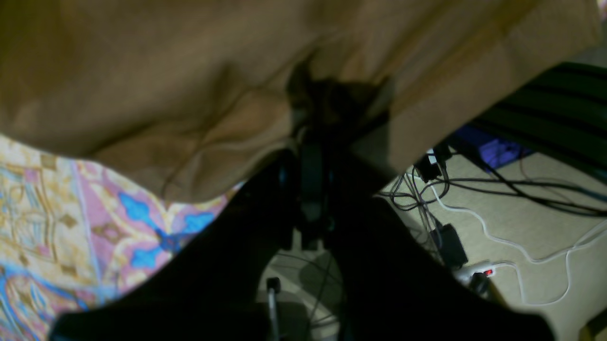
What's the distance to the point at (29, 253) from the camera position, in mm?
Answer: Roughly 131mm.
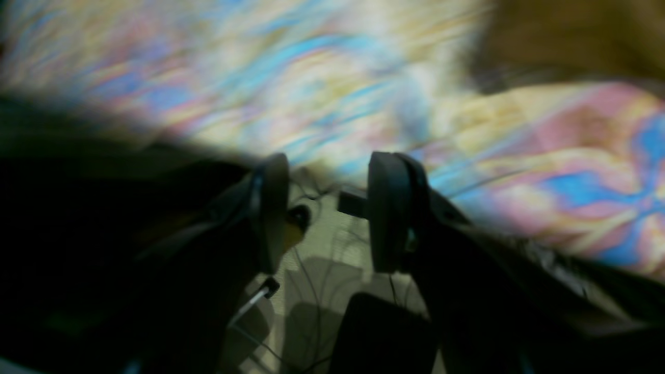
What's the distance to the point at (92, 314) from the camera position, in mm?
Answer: Roughly 47mm.
